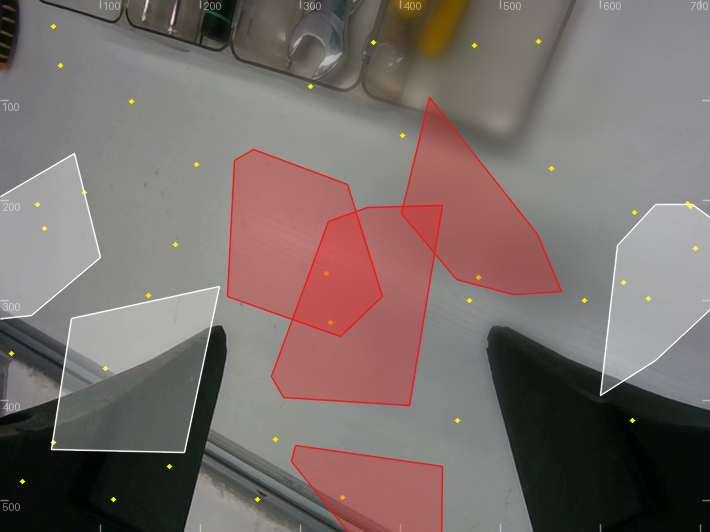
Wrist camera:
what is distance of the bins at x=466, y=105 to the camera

It's about 24.5 cm away.

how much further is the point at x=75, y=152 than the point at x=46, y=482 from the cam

Looks like 29.8 cm.

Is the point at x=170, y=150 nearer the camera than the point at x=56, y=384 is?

yes

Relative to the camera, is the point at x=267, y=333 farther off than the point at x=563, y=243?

yes

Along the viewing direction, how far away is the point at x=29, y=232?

I'd say 39.9 cm.

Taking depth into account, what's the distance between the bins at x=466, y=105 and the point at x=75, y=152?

My estimate is 32.1 cm.

